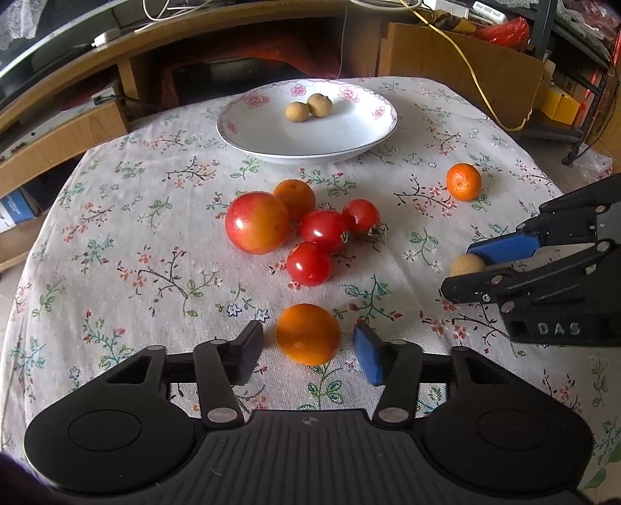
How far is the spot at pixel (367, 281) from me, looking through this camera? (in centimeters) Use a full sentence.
Seen from the camera, the spot at pixel (367, 281) lies at a depth of 19.4 centimeters.

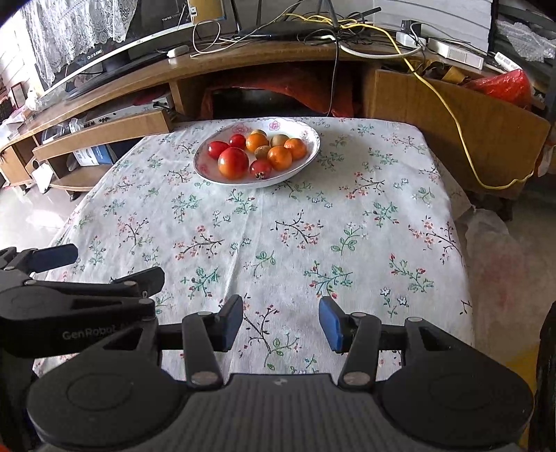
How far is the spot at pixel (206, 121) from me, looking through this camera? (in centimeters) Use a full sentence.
Seen from the camera, the spot at pixel (206, 121) lies at a depth of 50.9 centimeters.

